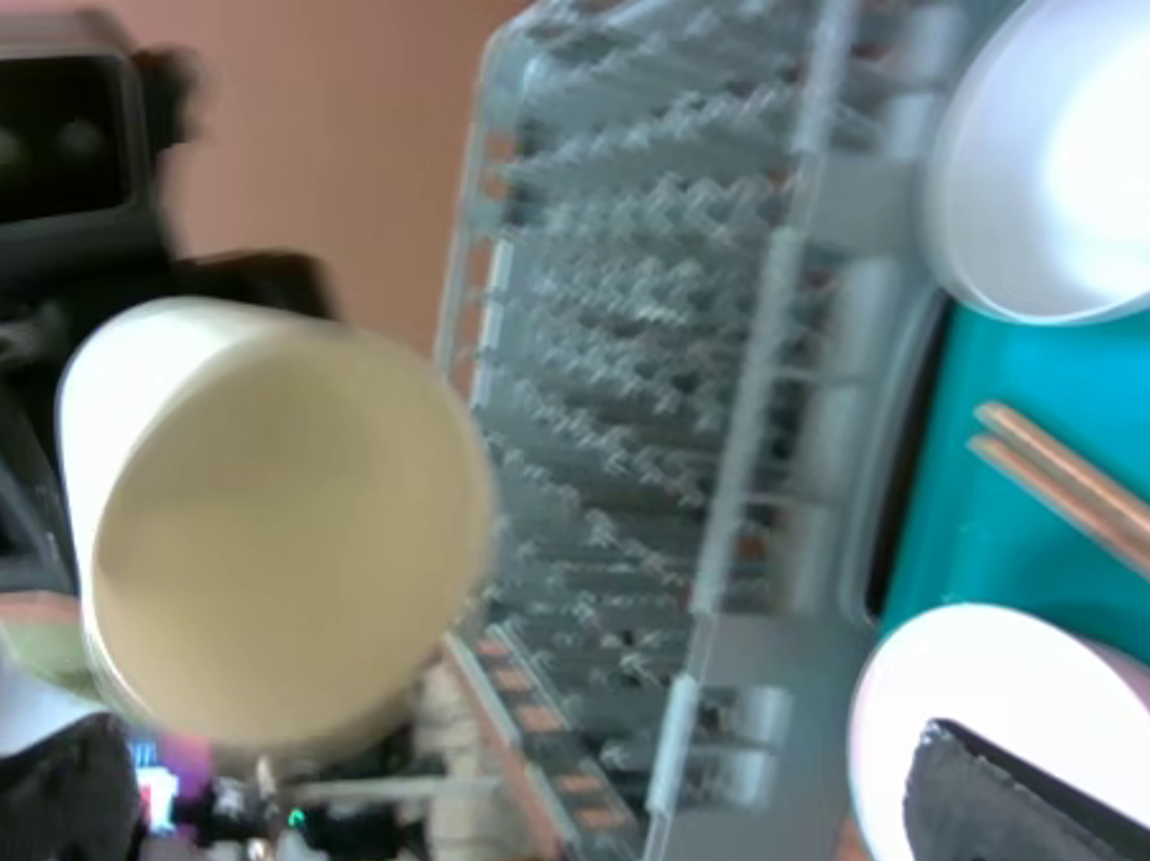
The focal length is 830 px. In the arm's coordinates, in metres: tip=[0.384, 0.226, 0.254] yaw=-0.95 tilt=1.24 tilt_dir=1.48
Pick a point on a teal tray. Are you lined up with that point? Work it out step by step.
Teal tray: pixel (1123, 384)
Spot straight below the gripper: right of the picture
Offset right in the picture ≈ -0.073 m
Offset up in the picture ≈ 0.105 m
Picture right, in the arm's axes = (cos(yaw), sin(yaw)) = (cos(-0.95), sin(-0.95)) = (0.582, -0.813)
Picture up, in the arm's axes = (-sin(yaw), cos(yaw)) = (0.813, 0.582)
Move = offset right * picture right + offset up * picture up = -0.073 * (0.582, -0.813) + 0.105 * (0.813, 0.582) = (0.043, 0.120) m
Goal = tip + move = (0.384, 0.226) + (0.043, 0.120) = (0.427, 0.346) m
Length of the move = sqrt(0.043^2 + 0.120^2) = 0.127 m
Lined up (within 0.02 m)? 0.127 >= 0.02, so no
